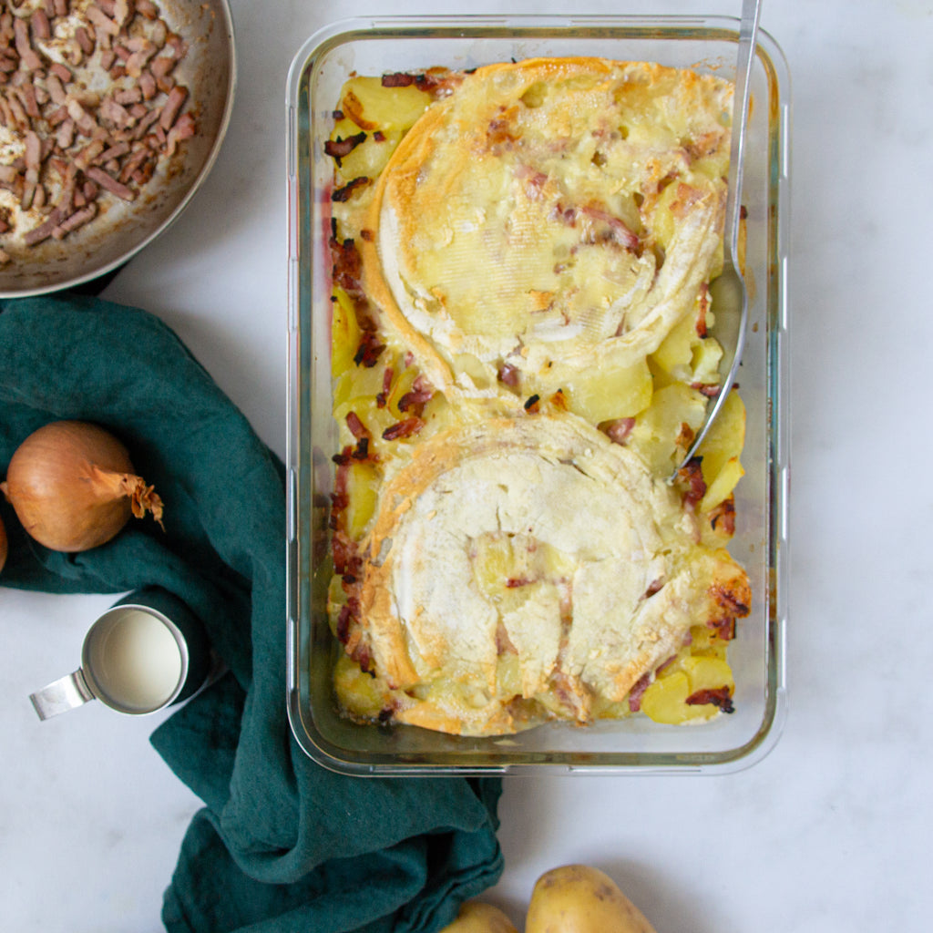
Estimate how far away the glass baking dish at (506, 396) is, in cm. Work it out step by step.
Edges: (535, 18), (535, 769)
True size ≈ 33.2 cm
Size in the image = 769 - 18 = 751 px
Focal length ≈ 1870 px
Depth = focal length × true size / size in the image = 1870 × 33.2 / 751 = 82.7 cm
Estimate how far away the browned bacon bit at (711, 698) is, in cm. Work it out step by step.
Edges: (685, 699), (734, 710)
True size ≈ 2.2 cm
Size in the image = √((734 - 685)² + (710 - 699)²) = 50 px
Depth = focal length × true size / size in the image = 1870 × 2.2 / 50 = 82.3 cm
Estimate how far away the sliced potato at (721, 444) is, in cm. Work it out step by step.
Edges: (734, 389), (708, 487)
True size ≈ 4.5 cm
Size in the image = √((734 - 708)² + (487 - 389)²) = 101 px
Depth = focal length × true size / size in the image = 1870 × 4.5 / 101 = 83.3 cm
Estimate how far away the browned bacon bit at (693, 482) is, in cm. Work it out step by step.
Edges: (687, 463), (694, 509)
True size ≈ 2.0 cm
Size in the image = √((694 - 687)² + (509 - 463)²) = 47 px
Depth = focal length × true size / size in the image = 1870 × 2.0 / 47 = 79.6 cm
